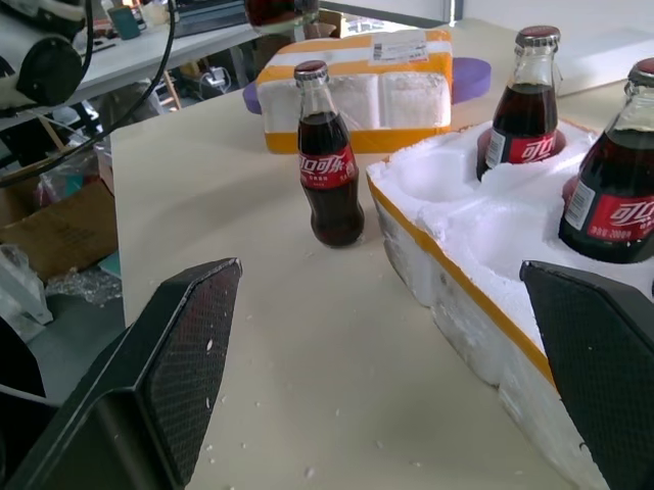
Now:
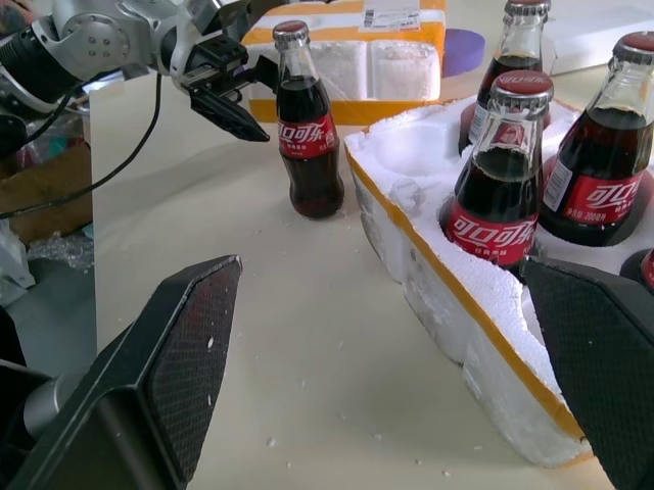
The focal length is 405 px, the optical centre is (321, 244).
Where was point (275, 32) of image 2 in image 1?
[296, 72]
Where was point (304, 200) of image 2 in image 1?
[325, 229]
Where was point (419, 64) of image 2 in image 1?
[430, 93]
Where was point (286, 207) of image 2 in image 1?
[308, 237]
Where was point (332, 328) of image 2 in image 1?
[363, 354]
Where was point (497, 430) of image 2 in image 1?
[539, 452]
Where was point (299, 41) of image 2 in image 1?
[320, 79]
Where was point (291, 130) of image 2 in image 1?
[313, 162]
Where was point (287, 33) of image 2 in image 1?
[308, 72]
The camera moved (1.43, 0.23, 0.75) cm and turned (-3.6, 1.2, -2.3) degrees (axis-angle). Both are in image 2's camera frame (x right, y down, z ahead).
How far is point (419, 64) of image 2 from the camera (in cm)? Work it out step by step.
Same point in image 1: (430, 93)
Lens distortion: small
Without the rotation = (430, 93) rotated by (3.6, -1.2, 2.3) degrees = (430, 69)
Parallax in x = 430 - 419 = 11 px
Pixels from centre = 430 - 321 = 109 px
Depth = (focal length * move right - pixels from centre * move ahead) / parallax = (405 * 1.43 - 109 * 0.75) / 11 = (579.15 - 81.75) / 11 = 497.4 / 11 = 45.2 cm
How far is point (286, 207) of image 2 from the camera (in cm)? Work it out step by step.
Same point in image 1: (308, 237)
Lens distortion: small
Without the rotation = (308, 237) rotated by (3.6, -1.2, 2.3) degrees = (300, 211)
Parallax in x = 300 - 286 = 14 px
Pixels from centre = 300 - 321 = -21 px
Depth = (focal length * move right - pixels from centre * move ahead) / parallax = (405 * 1.43 - (-21) * 0.75) / 14 = (579.15 - (-15.75)) / 14 = 594.9 / 14 = 42.5 cm
